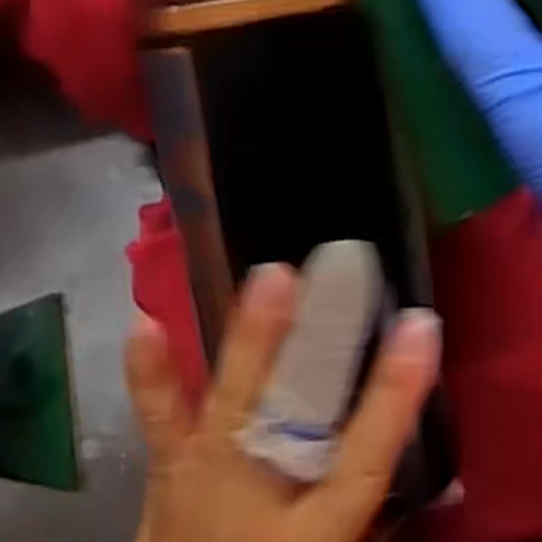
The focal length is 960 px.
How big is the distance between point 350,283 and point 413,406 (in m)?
0.042

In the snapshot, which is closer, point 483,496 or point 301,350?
point 301,350

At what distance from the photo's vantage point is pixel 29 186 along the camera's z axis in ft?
1.407

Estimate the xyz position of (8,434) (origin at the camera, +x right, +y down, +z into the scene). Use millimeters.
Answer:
(-111, 70, 419)

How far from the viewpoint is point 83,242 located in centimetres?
42.6

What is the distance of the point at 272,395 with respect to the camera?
0.876 feet

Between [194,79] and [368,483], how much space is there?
124 millimetres

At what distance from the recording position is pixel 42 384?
41.9 centimetres

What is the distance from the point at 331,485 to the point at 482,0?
0.455 feet

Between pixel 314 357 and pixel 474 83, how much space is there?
3.28 inches

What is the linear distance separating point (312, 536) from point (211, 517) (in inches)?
1.22

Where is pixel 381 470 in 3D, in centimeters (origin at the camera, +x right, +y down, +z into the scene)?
(3.2, 5.7, 27.5)

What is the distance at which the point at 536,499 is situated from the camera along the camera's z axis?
0.370 meters

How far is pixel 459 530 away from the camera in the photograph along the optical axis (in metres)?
0.358

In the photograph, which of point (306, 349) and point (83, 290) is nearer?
point (306, 349)

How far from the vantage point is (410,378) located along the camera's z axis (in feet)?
0.887

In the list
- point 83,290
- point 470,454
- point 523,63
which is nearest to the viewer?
point 523,63

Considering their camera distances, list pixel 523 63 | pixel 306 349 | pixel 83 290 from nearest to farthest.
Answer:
pixel 523 63
pixel 306 349
pixel 83 290

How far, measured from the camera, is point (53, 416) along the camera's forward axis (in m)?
0.419

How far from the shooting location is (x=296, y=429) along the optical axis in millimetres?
266

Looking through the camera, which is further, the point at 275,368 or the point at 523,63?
the point at 275,368

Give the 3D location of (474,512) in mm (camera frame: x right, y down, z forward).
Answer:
(77, 91, 359)
